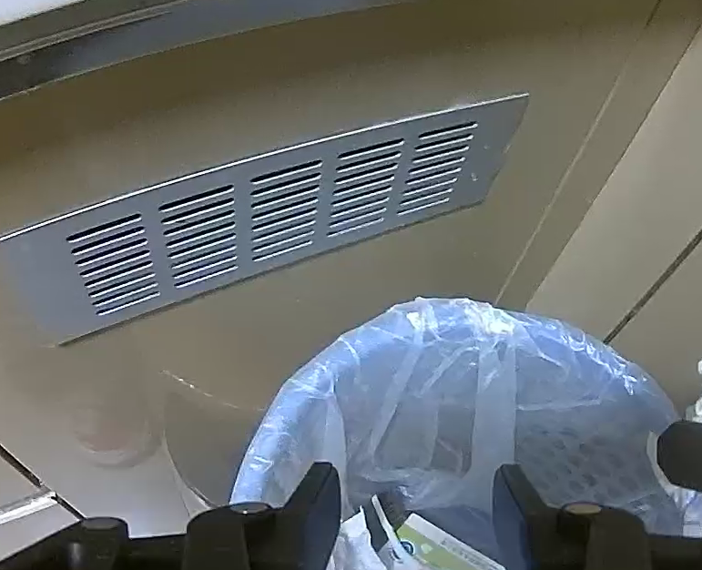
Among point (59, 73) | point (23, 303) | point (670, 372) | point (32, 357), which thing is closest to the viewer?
point (59, 73)

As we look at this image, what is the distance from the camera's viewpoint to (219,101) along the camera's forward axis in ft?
0.711

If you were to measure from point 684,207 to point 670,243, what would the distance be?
0.091 ft

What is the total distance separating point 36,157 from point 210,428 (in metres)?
0.281

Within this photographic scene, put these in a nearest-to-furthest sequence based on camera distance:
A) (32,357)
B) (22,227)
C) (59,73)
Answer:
(59,73), (22,227), (32,357)

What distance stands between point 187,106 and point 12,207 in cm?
6.9

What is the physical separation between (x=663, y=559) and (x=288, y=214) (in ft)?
0.746

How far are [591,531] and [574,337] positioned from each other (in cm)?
25.7

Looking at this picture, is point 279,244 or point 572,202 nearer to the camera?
point 279,244

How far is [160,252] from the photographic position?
271mm

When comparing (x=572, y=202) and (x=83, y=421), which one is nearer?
(x=83, y=421)

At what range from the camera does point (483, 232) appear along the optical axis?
0.387m

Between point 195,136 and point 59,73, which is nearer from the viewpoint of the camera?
point 59,73

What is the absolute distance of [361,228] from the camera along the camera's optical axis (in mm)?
324

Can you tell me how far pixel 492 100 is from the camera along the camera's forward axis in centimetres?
28.0

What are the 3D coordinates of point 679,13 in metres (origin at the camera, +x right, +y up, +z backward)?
(0.153, 0.132, -0.275)

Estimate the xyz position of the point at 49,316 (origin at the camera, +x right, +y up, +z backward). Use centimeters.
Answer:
(-13.0, -1.2, -26.9)

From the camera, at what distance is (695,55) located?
305 mm

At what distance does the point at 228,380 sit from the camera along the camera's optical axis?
1.303 ft

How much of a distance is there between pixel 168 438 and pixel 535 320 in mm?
249

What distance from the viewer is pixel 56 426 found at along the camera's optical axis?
0.351 meters

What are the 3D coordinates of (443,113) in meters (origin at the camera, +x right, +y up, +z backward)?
(0.038, 0.073, -0.276)

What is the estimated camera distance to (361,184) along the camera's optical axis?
0.295 meters
